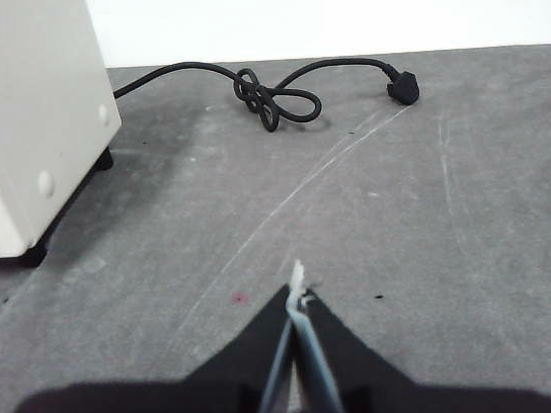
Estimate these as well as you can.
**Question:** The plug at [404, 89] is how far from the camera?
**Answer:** Close to 51.0 centimetres.

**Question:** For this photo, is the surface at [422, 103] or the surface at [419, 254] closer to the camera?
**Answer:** It's the surface at [419, 254].

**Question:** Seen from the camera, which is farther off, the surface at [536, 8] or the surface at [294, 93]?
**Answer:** The surface at [536, 8] is deeper.

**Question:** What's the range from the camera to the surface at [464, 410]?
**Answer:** 5.3 centimetres, roughly.

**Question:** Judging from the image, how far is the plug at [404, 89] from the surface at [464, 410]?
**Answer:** Approximately 49.9 centimetres.

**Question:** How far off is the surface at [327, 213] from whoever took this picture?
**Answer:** 36.1 centimetres.

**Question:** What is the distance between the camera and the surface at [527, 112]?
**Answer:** I'd estimate 48.1 centimetres.

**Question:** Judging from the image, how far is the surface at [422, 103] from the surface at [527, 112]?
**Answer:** Looks like 11.0 centimetres.

